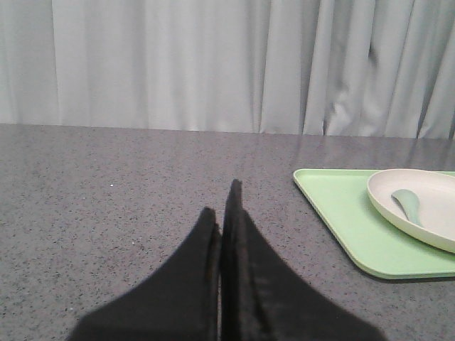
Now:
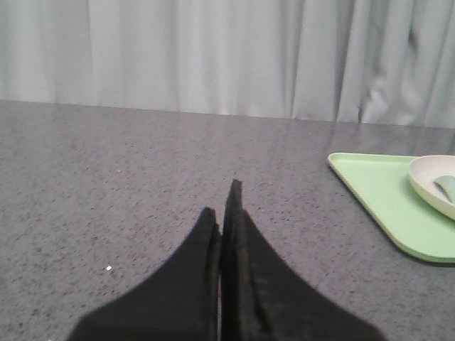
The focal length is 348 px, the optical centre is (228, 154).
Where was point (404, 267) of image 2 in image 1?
[361, 286]
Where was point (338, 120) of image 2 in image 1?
[304, 133]
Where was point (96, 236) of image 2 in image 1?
[58, 274]
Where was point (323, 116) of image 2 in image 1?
[289, 129]
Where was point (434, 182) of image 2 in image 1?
[392, 195]
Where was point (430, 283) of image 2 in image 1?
[386, 302]
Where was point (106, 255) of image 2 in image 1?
[68, 293]
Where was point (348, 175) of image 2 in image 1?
[312, 192]
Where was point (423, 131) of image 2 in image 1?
[384, 142]
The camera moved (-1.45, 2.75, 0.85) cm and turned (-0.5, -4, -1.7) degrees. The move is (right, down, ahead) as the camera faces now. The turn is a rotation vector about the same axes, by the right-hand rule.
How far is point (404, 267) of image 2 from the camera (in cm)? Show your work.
Match in image 1: (361, 286)
Lens distortion: small
Corrected for the turn = (361, 286) rotated by (0.5, 4, 1.7) degrees = (385, 291)
Shift in y = 291 − 267 = 24 px
Pixels from centre = 291 − 154 = 137 px
Depth = (focal length × move down − pixels from centre × move ahead) / shift = (348 × 2.75 − 137 × 0.85) / 24 = (957 − 116.45) / 24 = 840.55 / 24 = 35.0 cm
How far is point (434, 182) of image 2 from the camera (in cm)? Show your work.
Match in image 1: (392, 195)
Lens distortion: small
Corrected for the turn = (392, 195) rotated by (0.5, 4, 1.7) degrees = (421, 199)
Shift in y = 199 − 182 = 17 px
Pixels from centre = 199 − 154 = 45 px
Depth = (focal length × move down − pixels from centre × move ahead) / shift = (348 × 2.75 − 45 × 0.85) / 17 = (957 − 38.25) / 17 = 918.75 / 17 = 54.0 cm
